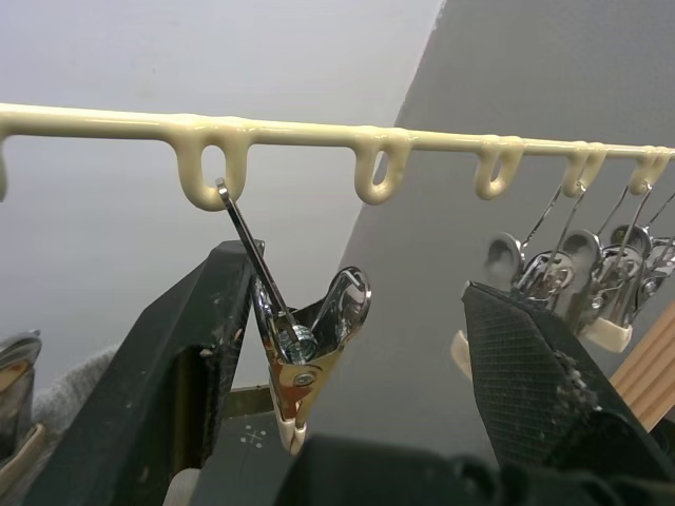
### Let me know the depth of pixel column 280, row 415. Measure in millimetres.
110 millimetres.

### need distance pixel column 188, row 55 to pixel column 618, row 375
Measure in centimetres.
71.2 centimetres.

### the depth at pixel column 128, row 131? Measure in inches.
3.1 inches.

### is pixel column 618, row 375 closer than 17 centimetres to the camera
Nope.

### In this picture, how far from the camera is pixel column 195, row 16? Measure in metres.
0.638 metres.

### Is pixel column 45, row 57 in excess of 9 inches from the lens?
Yep.

